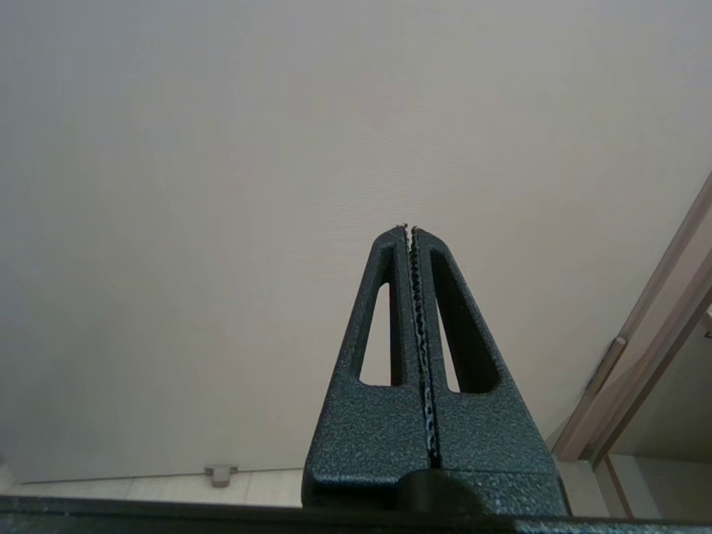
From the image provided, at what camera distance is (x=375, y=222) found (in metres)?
0.538

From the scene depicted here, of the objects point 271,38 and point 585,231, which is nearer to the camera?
point 271,38

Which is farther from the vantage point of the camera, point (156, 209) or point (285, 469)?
point (285, 469)

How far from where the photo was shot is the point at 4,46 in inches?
16.20

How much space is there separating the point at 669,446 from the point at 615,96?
62.0 centimetres

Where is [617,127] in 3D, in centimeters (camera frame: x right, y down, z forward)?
(27.1, -14.5, 48.3)

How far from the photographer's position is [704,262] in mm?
571

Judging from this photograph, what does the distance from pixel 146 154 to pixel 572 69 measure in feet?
1.408

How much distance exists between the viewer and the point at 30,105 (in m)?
0.442

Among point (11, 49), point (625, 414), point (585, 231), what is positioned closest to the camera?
point (11, 49)

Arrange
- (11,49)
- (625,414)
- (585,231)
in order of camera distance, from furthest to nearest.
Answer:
(625,414), (585,231), (11,49)

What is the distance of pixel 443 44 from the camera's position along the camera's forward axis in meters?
0.428

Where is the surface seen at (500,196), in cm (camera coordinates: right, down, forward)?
(16.0, -7.9, 52.6)

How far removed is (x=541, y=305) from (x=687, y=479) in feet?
1.461

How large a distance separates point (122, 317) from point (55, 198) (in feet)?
0.576

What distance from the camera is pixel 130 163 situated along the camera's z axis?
482 millimetres

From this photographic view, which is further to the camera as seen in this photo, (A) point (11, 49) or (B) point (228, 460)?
(B) point (228, 460)

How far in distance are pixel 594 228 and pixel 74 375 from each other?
2.355ft

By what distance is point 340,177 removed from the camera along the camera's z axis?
19.78 inches

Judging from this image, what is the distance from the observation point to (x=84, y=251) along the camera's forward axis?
21.32 inches

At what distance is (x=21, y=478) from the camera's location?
2.569ft

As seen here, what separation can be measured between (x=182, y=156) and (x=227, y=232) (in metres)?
0.098

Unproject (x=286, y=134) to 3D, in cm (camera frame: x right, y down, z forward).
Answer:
(-7.1, -13.3, 47.2)
